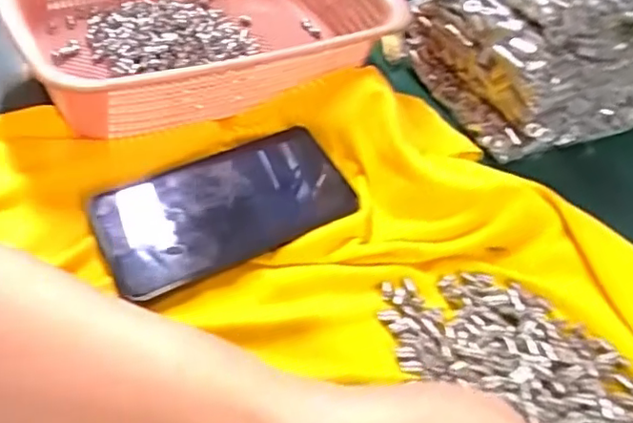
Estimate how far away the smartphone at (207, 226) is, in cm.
36.7
